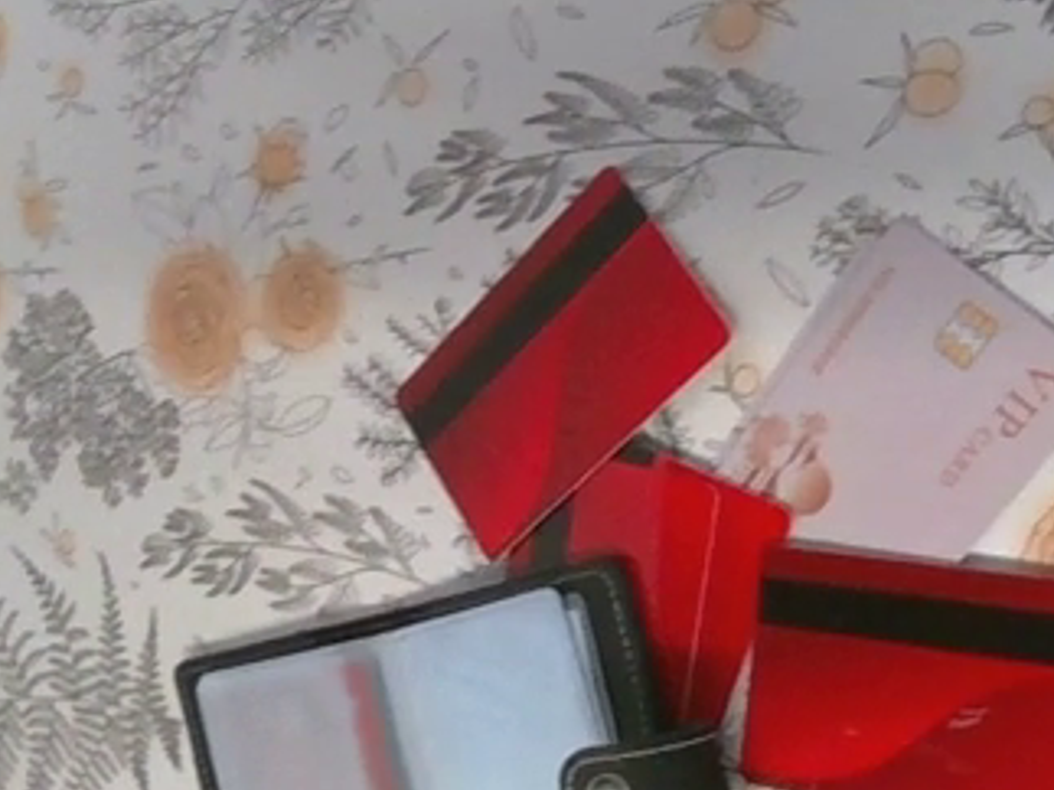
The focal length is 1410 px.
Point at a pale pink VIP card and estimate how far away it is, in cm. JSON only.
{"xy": [925, 403], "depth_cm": 28.7}
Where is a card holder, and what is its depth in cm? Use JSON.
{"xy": [442, 749], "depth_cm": 35.5}
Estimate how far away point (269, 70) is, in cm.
37.9
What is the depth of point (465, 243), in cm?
34.9
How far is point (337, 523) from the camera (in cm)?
38.2
